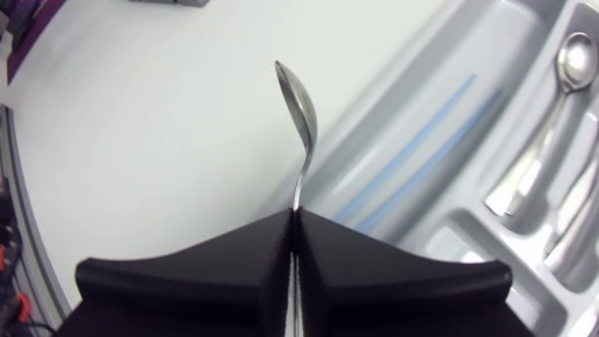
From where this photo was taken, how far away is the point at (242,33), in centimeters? 31.4 cm
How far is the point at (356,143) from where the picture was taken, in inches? 8.8 in
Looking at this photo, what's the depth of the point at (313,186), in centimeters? 22.3 cm
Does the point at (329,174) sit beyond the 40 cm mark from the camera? No
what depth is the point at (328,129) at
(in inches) 10.1 in
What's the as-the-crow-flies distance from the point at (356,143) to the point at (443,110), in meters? 0.081 m
